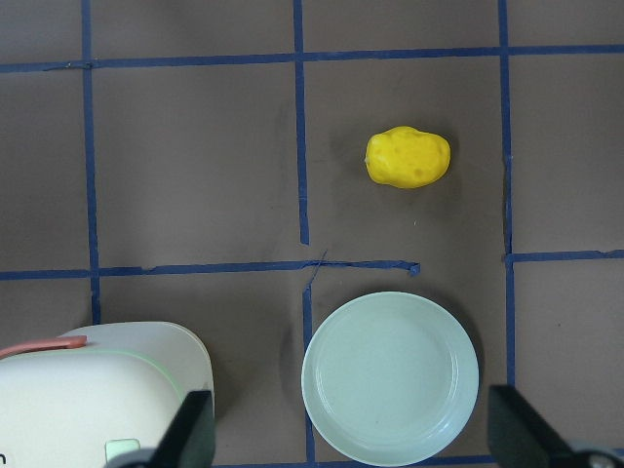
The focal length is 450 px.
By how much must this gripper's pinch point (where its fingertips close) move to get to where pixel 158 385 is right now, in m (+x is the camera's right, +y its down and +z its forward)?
(-0.140, 0.065, 0.204)

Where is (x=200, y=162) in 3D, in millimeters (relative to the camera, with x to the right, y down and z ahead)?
(-136, -79, 521)

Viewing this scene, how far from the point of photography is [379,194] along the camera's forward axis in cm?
52.6

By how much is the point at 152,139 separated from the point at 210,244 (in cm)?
13.7

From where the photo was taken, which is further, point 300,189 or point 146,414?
point 300,189

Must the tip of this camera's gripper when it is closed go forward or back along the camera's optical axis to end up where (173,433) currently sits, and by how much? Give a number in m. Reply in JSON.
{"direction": "back", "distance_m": 0.042}

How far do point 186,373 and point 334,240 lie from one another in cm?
21.7

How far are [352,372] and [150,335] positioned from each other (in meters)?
0.230

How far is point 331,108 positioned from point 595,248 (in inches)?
13.83

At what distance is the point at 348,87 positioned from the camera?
1.708ft

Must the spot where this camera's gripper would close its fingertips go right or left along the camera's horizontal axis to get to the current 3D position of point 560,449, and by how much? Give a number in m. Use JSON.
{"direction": "right", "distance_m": 0.049}

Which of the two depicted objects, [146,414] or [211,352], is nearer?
[146,414]

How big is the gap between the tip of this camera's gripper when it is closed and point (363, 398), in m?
0.394

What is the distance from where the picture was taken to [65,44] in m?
0.515

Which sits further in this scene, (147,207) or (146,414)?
(147,207)

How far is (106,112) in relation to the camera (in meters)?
0.518

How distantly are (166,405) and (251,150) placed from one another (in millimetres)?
287

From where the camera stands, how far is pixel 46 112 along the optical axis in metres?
0.516

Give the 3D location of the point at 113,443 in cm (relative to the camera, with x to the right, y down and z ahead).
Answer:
(-15.7, 16.3, 34.5)

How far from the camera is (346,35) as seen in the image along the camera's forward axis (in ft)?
1.701

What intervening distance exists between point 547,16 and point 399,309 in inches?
15.03

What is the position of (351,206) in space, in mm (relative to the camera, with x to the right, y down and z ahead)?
(39, -29, 526)

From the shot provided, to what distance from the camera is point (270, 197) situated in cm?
52.4

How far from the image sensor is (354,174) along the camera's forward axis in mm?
524

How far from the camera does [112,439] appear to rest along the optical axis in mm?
345
